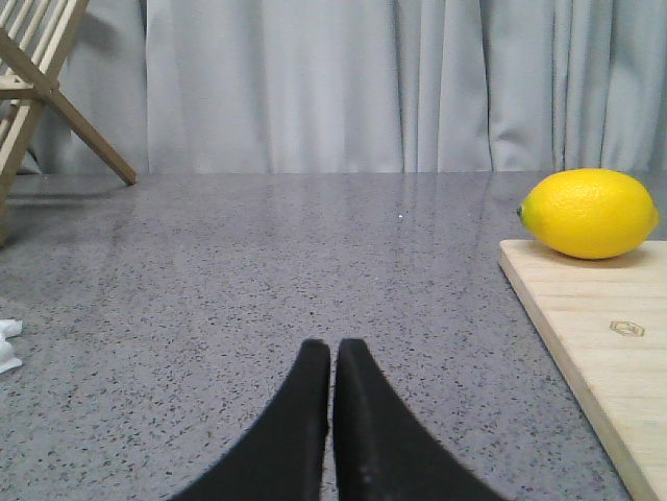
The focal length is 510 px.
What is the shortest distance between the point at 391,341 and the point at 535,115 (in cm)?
49.3

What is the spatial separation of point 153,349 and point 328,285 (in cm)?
13.3

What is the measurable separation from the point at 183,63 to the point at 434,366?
1.826ft

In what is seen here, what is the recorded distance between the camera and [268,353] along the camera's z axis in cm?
30.3

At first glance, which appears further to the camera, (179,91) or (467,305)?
(179,91)

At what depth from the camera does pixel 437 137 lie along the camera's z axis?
70.8 cm

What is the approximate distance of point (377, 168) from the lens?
0.73 m

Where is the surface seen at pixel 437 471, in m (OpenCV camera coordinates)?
(0.014, 0.032, 0.069)

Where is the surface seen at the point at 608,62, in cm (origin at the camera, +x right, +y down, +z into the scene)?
(35.6, -21.7, 67.5)

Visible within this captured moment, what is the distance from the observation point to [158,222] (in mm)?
540

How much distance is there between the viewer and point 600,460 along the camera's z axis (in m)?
0.22

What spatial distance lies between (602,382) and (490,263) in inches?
7.28

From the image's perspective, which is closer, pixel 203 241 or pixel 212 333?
pixel 212 333

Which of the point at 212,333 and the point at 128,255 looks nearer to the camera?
the point at 212,333

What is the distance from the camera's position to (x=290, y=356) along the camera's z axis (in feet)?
0.98

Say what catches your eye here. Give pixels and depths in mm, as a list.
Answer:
- wooden rack (42, 73): 502 mm
- lemon (591, 214): 344 mm

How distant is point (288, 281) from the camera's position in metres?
0.40

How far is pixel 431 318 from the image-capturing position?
336 millimetres
